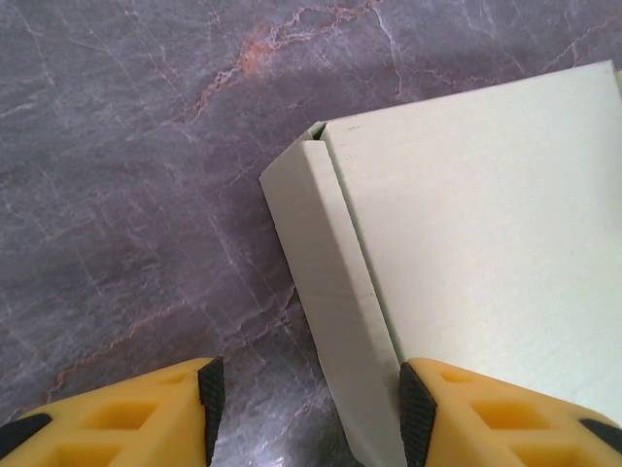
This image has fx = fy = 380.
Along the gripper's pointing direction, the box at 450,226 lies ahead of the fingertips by 2.9 centimetres.
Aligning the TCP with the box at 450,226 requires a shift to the right.
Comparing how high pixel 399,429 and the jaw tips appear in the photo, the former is lower.
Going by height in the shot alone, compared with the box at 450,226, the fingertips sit lower.
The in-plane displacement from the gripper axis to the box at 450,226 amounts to 3.9 centimetres to the right and 2.7 centimetres up.
